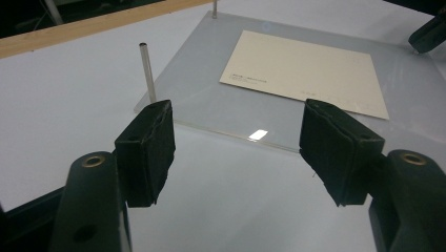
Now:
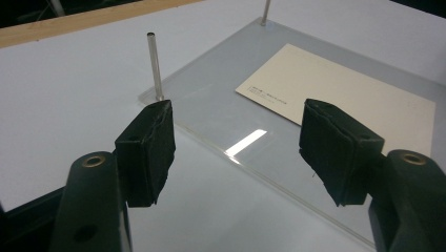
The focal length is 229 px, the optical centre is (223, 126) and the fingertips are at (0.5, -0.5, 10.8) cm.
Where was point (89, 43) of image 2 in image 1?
[83, 52]
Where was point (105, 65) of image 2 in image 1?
[99, 74]
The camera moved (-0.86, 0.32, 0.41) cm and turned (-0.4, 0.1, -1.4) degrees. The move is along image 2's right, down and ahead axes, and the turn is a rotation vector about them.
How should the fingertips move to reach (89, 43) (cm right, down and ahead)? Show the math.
Same point in image 1: (83, 52)
Lens distortion: small
Corrected for the turn = (83, 52) rotated by (0.4, -0.1, 1.4) degrees = (84, 47)
Disparity in x = 84 - 89 = -5 px, too small to triangulate
Depth ≈ 28.5 cm
Right of the camera = (x - centre x) * depth / focal length = (89 - 223) * 28.5 / 229 = -16.7 cm
Down from the camera = (y - centre y) * depth / focal length = (43 - 126) * 28.5 / 229 = -10.3 cm
From the fingertips = (right, down, depth) - fingertips = (-16.7, -10.3, 28.5) - (0.5, -0.5, 10.8) = (-17.2, -9.8, 17.7) cm
Between the fingers? no
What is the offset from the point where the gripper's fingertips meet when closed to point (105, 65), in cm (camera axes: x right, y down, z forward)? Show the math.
Same point in image 1: (99, 74)
Lens distortion: small
Corrected for the turn = (99, 74) rotated by (0.4, -0.1, 1.4) degrees = (100, 69)
Disparity in x = 100 - 105 = -5 px, too small to triangulate
Depth ≈ 25.9 cm
Right of the camera = (x - centre x) * depth / focal length = (105 - 223) * 25.9 / 229 = -13.3 cm
Down from the camera = (y - centre y) * depth / focal length = (65 - 126) * 25.9 / 229 = -6.9 cm
From the fingertips = (right, down, depth) - fingertips = (-13.3, -6.9, 25.9) - (0.5, -0.5, 10.8) = (-13.8, -6.4, 15.1) cm
Between the fingers? no
